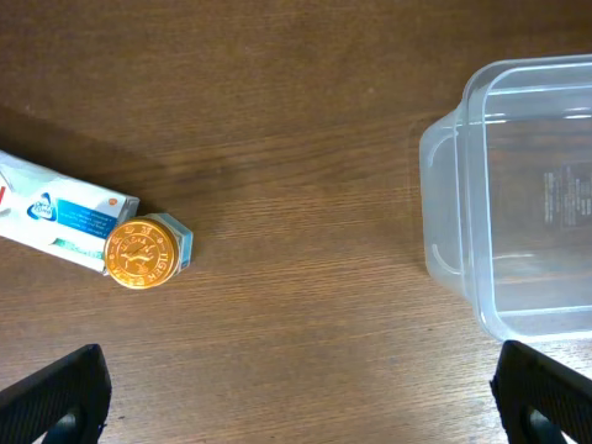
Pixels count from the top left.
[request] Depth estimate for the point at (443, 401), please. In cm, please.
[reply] 28.6 cm.
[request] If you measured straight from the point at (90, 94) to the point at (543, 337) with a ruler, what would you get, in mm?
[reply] 299 mm.
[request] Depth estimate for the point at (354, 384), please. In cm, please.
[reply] 28.2 cm.
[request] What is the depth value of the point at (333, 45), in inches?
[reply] 10.7 in.
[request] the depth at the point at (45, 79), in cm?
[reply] 26.6 cm.
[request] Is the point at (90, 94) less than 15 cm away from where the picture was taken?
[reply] No.
